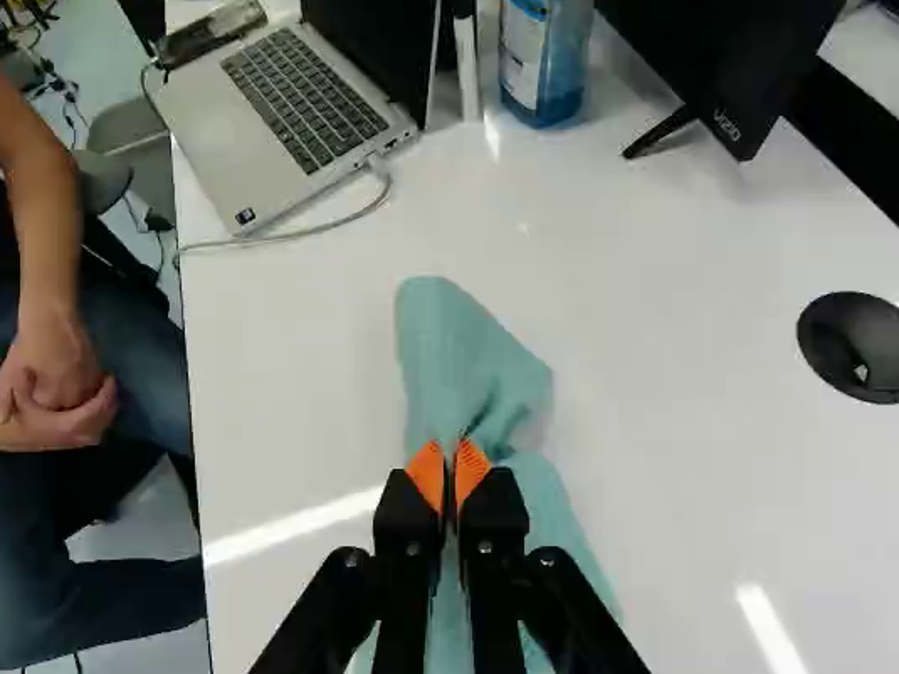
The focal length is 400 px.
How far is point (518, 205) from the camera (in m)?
0.37
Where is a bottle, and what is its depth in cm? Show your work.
Location: (543, 49)
Opposite edges: (500, 46), (587, 49)
Apparent size = sqrt((587 - 500)**2 + (49 - 46)**2) = 87 px
Actual size ~ 8.0 cm
Distance = focal length * actual size / apparent size = 400 * 8.0 / 87 = 36.8 cm
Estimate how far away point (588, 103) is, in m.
0.41
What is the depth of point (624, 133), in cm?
39.2
